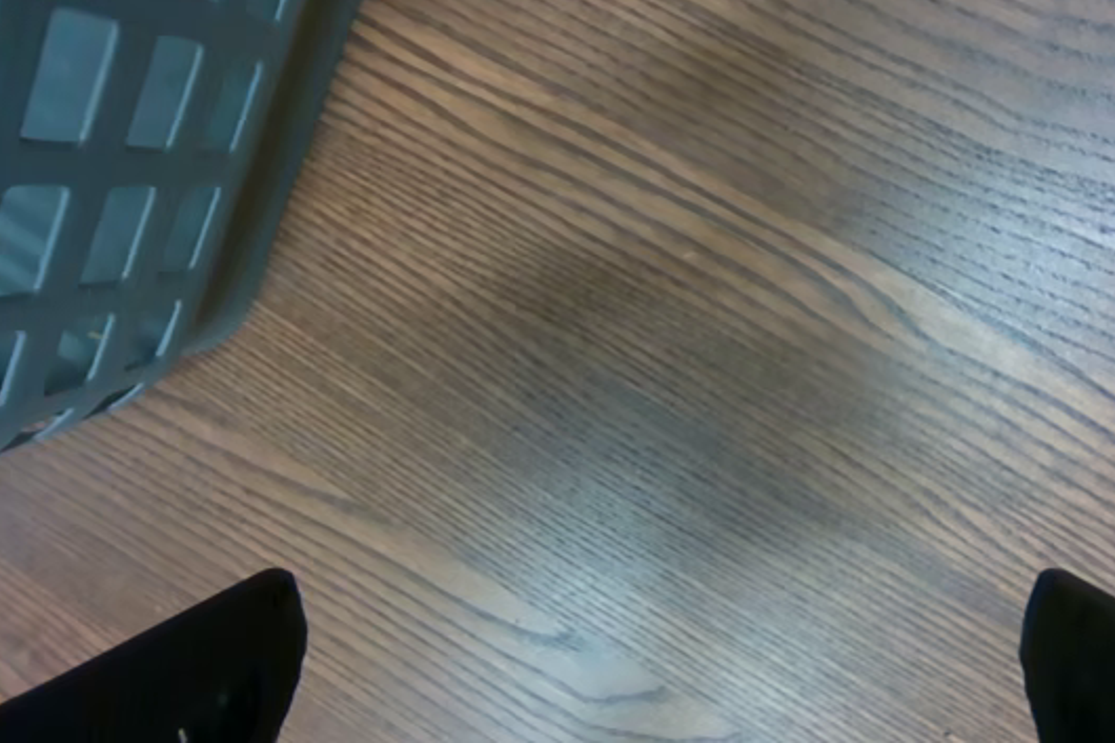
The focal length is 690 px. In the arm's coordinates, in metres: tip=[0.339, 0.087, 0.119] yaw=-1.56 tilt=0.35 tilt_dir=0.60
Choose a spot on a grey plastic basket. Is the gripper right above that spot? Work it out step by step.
Grey plastic basket: pixel (91, 238)
Where the gripper would land: (730, 405)
Offset right in the picture ≈ -0.143 m
Offset up in the picture ≈ 0.051 m
Picture right, in the arm's axes = (cos(yaw), sin(yaw)) = (cos(-1.56), sin(-1.56)) = (0.011, -1.000)
Picture up, in the arm's axes = (-sin(yaw), cos(yaw)) = (1.000, 0.011)
Move = offset right × picture right + offset up × picture up = -0.143 × (0.011, -1.000) + 0.051 × (1.000, 0.011) = (0.049, 0.144) m
Goal = tip + move = (0.339, 0.087) + (0.049, 0.144) = (0.388, 0.231) m
Distance to move = √(0.049² + 0.144²) = 0.152 m
Lined up (within 0.02 m)? 0.152 ≥ 0.02, so no
